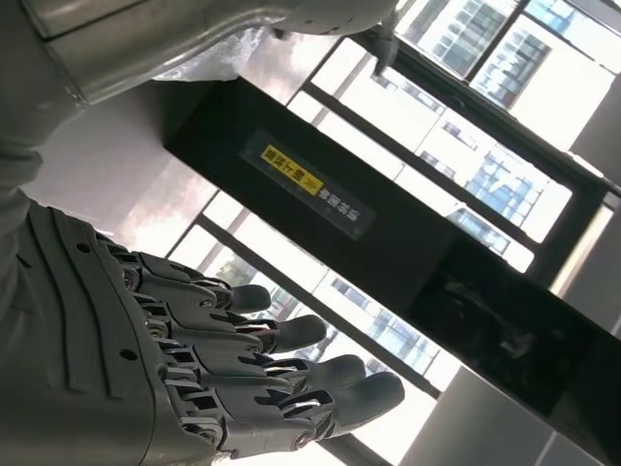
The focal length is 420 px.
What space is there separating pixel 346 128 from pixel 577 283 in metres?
1.588

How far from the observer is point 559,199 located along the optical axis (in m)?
2.469

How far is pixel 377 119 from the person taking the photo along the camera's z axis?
2.652 metres

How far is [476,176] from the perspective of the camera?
2.541m

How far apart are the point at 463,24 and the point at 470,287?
8.970 ft

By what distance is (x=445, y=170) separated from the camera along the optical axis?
256.2 centimetres

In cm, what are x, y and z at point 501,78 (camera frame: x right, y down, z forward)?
(120.8, -98.0, 265.4)

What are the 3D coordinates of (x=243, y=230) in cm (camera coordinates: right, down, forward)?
(-39.2, -1.3, 243.4)

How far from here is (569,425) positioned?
52.0 centimetres

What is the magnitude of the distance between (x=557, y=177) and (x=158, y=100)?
8.522 ft

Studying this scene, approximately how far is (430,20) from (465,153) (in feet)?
3.088

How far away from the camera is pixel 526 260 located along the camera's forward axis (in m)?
2.410

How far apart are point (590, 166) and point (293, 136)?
249.1 cm

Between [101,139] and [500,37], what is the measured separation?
2.901 metres

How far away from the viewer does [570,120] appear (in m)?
2.554

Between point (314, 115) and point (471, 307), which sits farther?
point (314, 115)

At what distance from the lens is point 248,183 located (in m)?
0.566

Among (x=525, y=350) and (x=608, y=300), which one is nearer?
(x=525, y=350)

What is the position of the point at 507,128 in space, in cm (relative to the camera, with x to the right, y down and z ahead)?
(120.9, -63.8, 256.4)

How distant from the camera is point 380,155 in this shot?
2615mm

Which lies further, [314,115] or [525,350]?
[314,115]
